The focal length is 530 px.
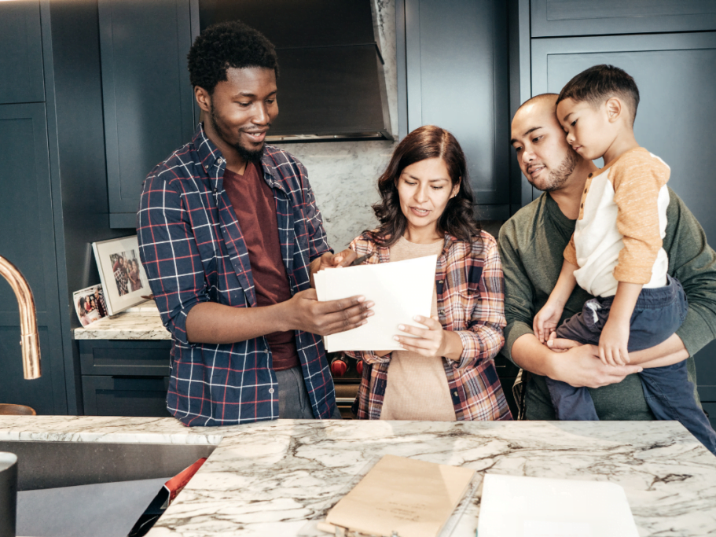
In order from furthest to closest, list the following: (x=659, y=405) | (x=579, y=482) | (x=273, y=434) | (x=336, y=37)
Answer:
(x=336, y=37) → (x=659, y=405) → (x=273, y=434) → (x=579, y=482)

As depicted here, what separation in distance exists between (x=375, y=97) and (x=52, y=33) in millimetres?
1371

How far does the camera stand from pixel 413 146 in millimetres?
1462

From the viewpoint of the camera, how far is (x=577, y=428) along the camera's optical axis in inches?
41.7

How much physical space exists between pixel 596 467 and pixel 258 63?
108 cm

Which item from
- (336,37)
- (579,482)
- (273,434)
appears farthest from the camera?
(336,37)

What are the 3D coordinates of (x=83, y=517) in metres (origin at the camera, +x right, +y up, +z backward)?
(-0.48, -0.44, -0.94)

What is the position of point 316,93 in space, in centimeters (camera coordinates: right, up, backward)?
(-18, 75, -226)

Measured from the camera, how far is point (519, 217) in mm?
1553

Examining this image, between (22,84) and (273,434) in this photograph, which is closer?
(273,434)

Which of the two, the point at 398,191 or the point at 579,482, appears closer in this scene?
the point at 579,482

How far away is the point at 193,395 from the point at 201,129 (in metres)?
0.63

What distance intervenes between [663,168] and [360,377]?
1.49 metres

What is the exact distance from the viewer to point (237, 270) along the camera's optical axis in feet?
4.03

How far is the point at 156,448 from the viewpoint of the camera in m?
1.07

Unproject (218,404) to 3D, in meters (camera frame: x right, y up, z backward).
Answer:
(-0.31, -0.30, -1.17)

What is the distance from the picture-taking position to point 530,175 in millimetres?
1472

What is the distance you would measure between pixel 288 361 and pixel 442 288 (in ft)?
1.49

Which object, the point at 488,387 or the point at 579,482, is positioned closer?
the point at 579,482

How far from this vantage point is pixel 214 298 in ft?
4.15

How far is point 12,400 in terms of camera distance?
238 cm

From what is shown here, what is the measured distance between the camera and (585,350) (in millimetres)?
1262

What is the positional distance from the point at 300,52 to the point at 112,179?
113cm
